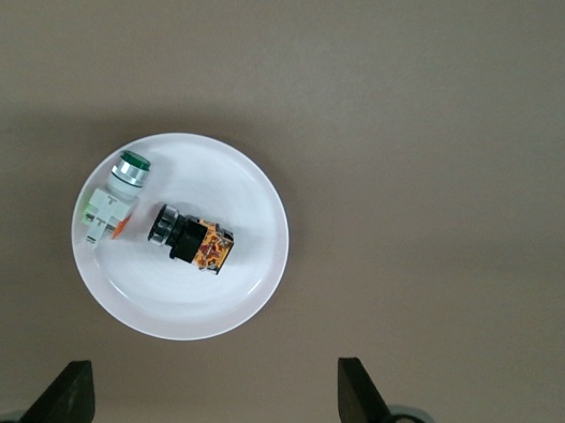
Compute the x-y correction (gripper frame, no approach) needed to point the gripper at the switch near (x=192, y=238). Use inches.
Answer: 1.1in to the left / 0.8in up
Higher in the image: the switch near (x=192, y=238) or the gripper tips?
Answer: The switch near (x=192, y=238)
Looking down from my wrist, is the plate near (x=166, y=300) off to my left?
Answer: Yep
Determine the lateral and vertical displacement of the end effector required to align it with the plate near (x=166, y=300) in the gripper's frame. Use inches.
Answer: 2.3in to the left / 1.7in down
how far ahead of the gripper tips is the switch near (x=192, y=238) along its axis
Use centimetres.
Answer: 17.7cm
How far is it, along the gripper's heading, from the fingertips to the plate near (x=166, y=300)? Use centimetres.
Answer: 21.6cm
